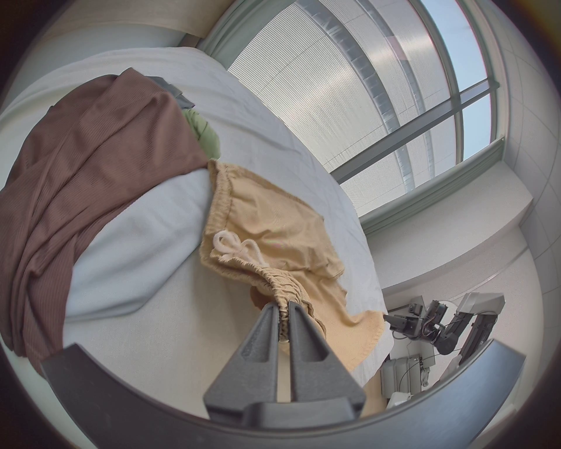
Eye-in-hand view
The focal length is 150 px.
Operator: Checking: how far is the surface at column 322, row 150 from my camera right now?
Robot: It's roughly 128.4 centimeters from the lens.
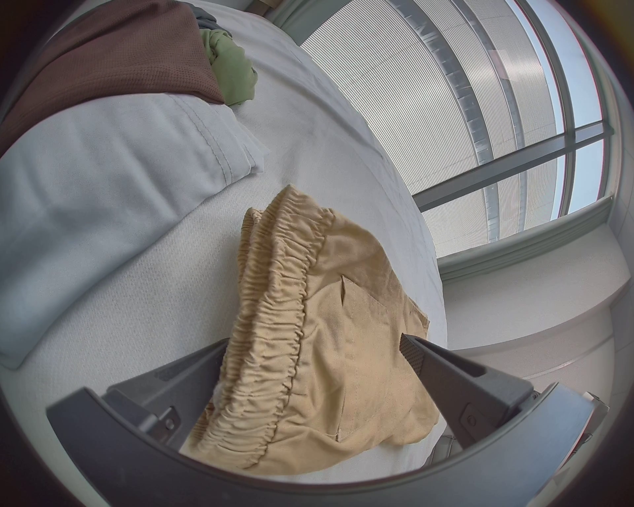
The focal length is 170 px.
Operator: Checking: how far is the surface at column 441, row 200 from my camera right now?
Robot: It's roughly 109.6 centimeters from the lens.
